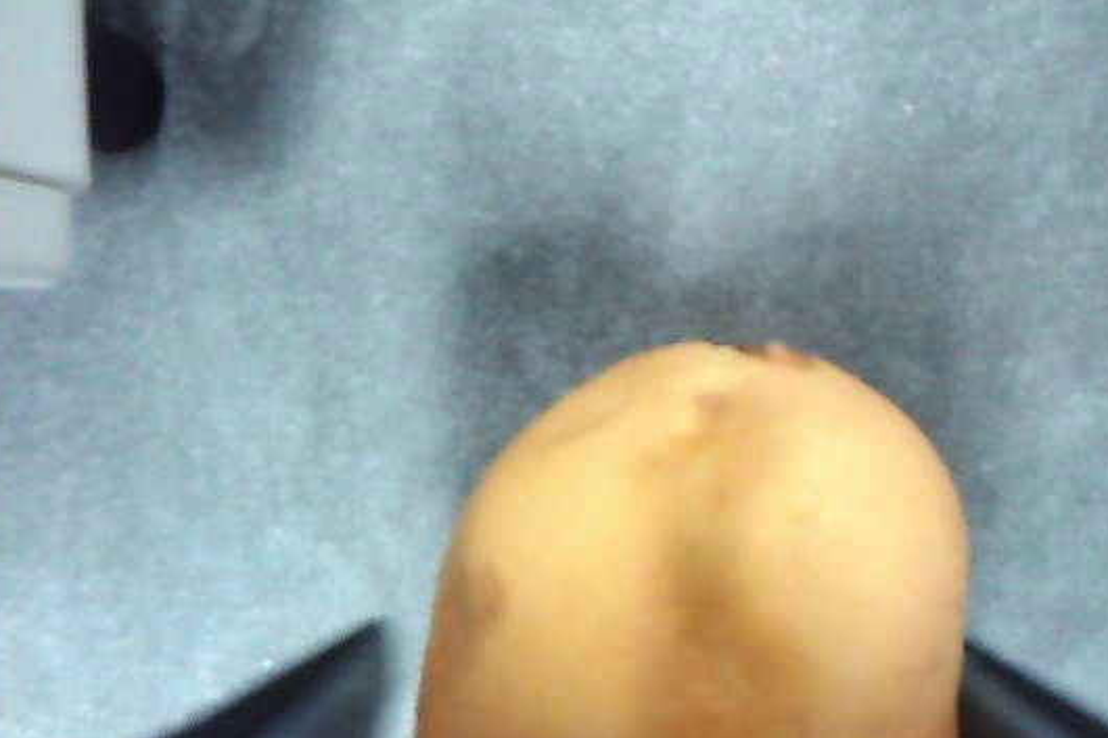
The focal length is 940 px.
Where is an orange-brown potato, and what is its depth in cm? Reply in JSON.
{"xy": [695, 630], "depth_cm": 8.7}
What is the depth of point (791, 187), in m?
0.137
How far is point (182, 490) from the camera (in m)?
0.156
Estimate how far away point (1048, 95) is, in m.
0.130
